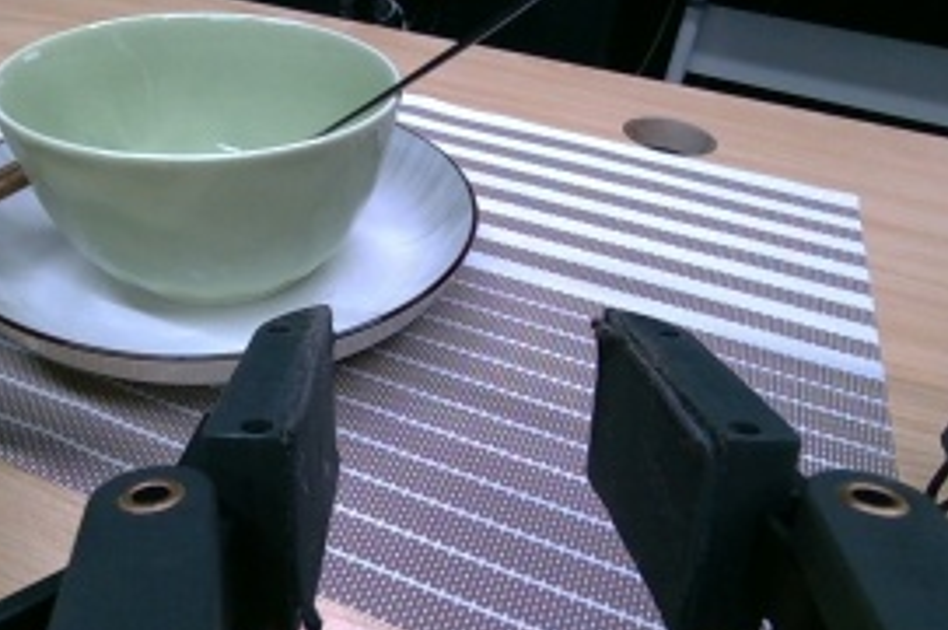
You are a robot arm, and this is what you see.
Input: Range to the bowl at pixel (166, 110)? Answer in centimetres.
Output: Its depth is about 28.1 centimetres.
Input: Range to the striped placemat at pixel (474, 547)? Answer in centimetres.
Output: Its depth is about 19.4 centimetres.
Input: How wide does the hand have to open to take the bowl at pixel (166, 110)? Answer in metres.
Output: Best guess: 0.098 metres.
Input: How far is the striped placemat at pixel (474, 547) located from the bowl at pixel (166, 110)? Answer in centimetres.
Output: roughly 19.5 centimetres
